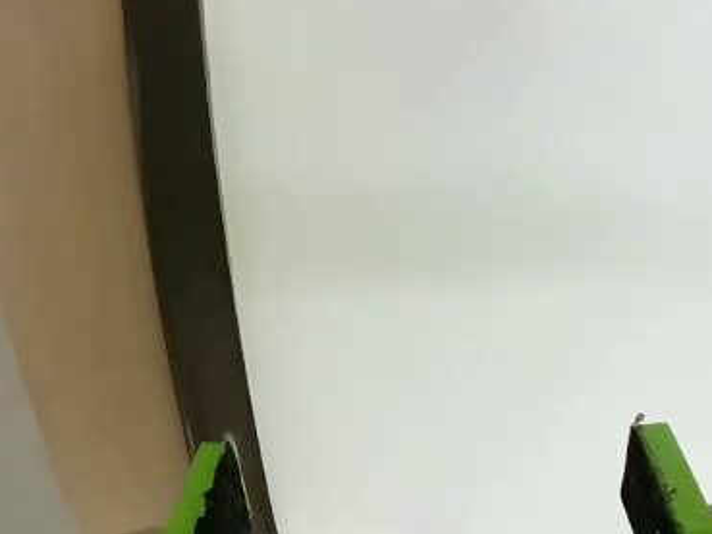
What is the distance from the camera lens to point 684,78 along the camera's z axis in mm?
215

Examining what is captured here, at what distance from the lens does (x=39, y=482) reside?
30.4cm

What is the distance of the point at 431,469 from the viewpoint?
28.3cm

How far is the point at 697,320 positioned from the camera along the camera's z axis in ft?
0.820

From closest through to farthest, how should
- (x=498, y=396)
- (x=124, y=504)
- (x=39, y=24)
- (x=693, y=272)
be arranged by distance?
(x=39, y=24), (x=693, y=272), (x=498, y=396), (x=124, y=504)

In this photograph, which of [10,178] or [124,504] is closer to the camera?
[10,178]

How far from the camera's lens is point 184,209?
0.242 m

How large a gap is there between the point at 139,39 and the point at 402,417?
17.3cm

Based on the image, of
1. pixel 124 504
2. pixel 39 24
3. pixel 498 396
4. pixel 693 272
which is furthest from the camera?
pixel 124 504

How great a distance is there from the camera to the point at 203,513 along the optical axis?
118 mm

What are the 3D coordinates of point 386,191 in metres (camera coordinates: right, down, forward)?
(0.010, -0.026, 0.238)

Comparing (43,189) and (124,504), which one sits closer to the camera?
(43,189)

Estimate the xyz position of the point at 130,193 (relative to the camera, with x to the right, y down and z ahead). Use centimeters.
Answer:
(-8.2, -2.6, 24.3)

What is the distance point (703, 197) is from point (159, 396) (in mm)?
227

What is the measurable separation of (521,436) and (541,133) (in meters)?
0.125

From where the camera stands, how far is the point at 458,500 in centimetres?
28.9

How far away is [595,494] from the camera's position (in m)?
0.285

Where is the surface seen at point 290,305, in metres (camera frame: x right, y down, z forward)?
(-0.025, 0.014, 0.257)

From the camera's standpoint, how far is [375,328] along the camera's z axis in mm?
259

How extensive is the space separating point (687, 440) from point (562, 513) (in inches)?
2.56

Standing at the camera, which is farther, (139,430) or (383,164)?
(139,430)

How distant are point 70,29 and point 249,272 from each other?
0.109m

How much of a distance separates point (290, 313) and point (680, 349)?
0.154m
